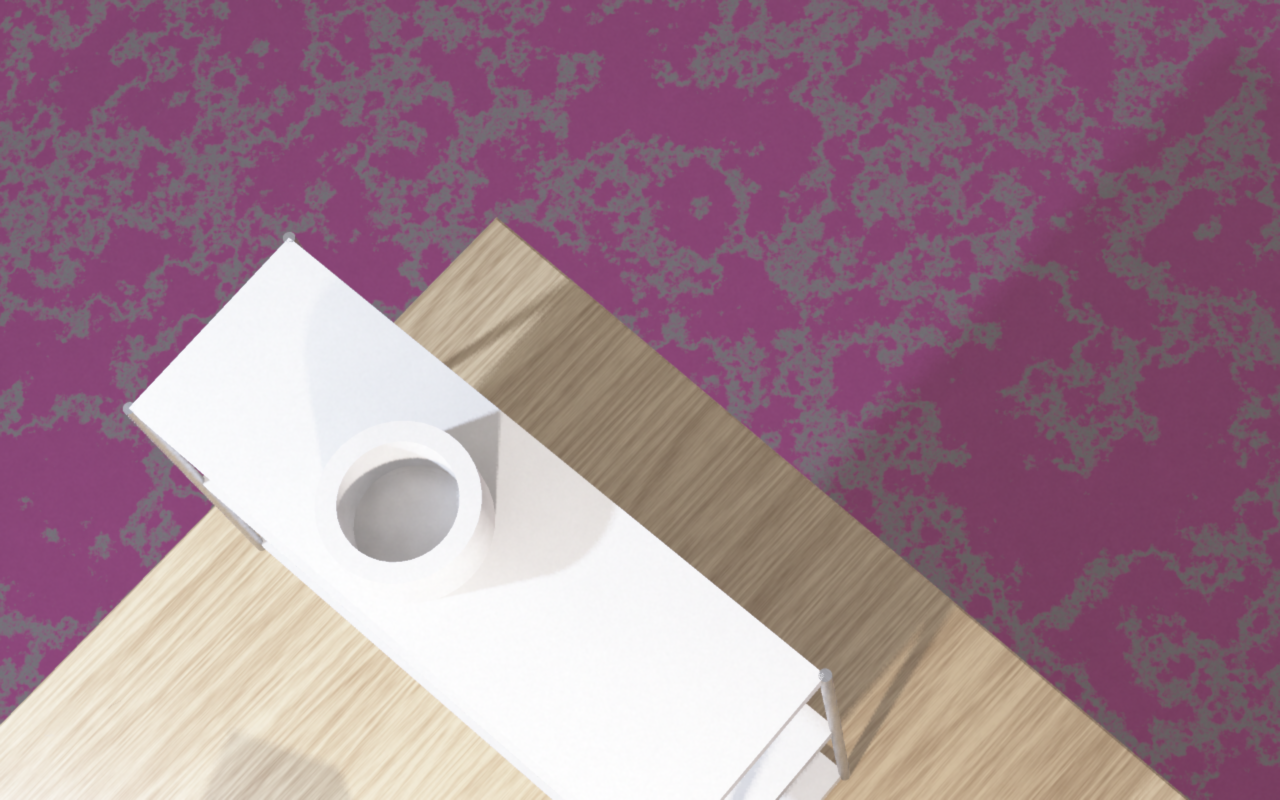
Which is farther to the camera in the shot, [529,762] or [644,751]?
[529,762]

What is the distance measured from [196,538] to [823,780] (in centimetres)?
51.7

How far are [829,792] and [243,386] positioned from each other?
52.6cm

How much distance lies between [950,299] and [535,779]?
1244mm

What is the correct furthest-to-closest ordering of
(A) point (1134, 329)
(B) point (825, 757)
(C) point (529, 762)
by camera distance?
1. (A) point (1134, 329)
2. (B) point (825, 757)
3. (C) point (529, 762)

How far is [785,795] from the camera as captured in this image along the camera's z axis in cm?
175.6

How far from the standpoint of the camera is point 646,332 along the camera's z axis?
2906 mm

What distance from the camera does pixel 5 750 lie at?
6.059ft

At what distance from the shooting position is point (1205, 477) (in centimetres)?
277.2

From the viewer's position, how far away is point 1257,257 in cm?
285.0

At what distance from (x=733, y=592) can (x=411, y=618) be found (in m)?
0.384

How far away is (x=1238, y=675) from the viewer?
2695 mm

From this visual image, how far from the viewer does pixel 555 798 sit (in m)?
1.774

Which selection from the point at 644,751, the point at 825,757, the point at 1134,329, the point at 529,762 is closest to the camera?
the point at 644,751

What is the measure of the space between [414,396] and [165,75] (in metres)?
1.662

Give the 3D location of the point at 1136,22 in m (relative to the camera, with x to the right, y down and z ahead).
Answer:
(0.601, -0.457, 2.964)

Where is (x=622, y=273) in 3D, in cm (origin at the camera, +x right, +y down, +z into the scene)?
(-2.1, -15.1, 293.4)

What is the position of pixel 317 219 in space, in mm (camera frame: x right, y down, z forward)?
(-395, -221, 3004)

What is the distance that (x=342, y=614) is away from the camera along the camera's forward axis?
1.838 meters

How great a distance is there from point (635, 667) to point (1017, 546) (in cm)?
136.5

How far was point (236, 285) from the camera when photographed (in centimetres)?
298.7

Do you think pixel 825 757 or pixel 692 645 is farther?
pixel 825 757

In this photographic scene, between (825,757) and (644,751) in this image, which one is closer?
(644,751)
